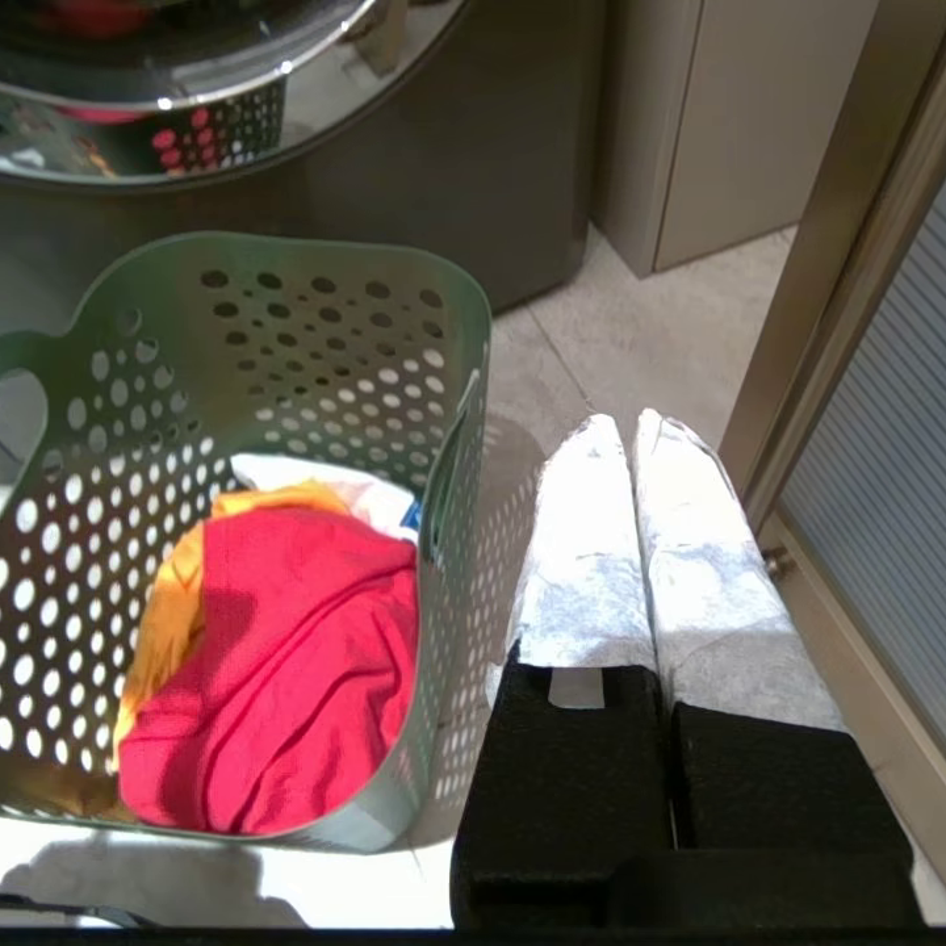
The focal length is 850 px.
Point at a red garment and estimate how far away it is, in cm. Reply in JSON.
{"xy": [266, 731], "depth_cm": 60.6}
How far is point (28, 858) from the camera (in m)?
0.67
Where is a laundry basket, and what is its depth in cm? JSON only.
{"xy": [254, 343], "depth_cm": 68.1}
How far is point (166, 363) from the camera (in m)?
0.64
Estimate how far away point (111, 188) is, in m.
0.62
